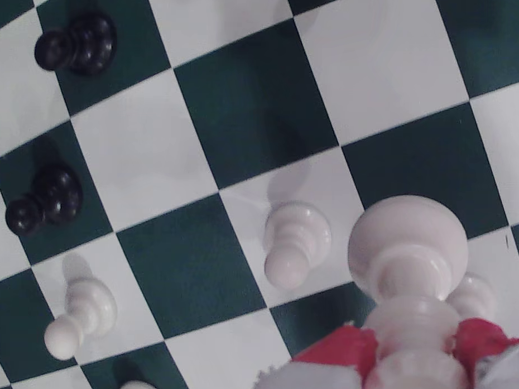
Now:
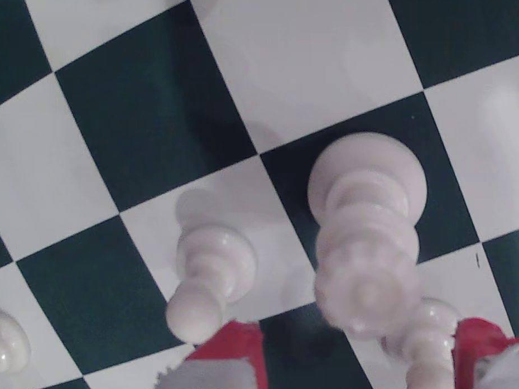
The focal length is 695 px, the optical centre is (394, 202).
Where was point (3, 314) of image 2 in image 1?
[95, 281]
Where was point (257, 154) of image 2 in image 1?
[339, 145]
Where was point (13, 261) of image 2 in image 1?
[113, 232]
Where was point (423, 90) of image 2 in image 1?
[469, 100]
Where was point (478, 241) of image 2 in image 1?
[508, 225]
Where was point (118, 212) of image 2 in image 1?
[218, 190]
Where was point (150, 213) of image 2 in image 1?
[246, 191]
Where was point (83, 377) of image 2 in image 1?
[164, 341]
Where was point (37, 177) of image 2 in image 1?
[146, 156]
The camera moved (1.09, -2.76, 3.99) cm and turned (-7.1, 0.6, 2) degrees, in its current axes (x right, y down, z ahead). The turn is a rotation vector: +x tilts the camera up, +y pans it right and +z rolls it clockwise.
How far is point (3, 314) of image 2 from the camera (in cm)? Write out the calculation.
Match in image 1: (95, 281)
Lens distortion: too large to triangulate
Depth ≈ 15.7 cm
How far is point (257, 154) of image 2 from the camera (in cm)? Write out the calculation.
Match in image 1: (339, 145)
Lens distortion: small
With the camera's turn undone = (339, 145) rotated by (7.1, -0.6, -2) degrees = (327, 59)
Parallax in y = 59 - 154 = -95 px
Pixels from centre = 59 - 202 = -143 px
Depth = (focal length · move down - pixels from centre · move ahead) / parallax = (695 · (-2.76) - (-143) · 3.99) / (-95) = (-1918.2 - (-570.57)) / (-95) = -1347.63 / (-95) = 14.2 cm
